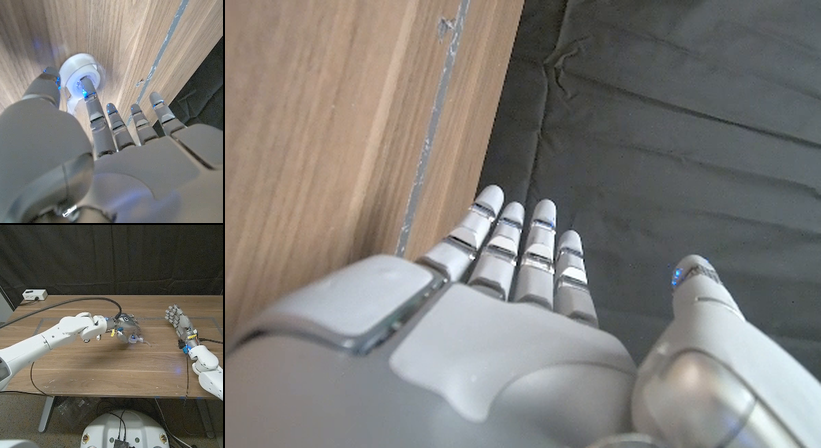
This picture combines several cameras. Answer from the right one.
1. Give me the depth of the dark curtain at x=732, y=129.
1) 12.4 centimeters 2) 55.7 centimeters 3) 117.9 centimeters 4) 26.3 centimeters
2
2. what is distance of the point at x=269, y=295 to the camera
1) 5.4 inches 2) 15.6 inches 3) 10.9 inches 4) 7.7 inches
1
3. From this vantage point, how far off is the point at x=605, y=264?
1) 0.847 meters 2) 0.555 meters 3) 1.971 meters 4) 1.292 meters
2
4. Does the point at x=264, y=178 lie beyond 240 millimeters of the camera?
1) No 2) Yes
1
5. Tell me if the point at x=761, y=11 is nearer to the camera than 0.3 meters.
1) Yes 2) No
2
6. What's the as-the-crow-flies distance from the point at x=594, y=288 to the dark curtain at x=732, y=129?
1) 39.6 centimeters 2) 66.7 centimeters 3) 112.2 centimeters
1
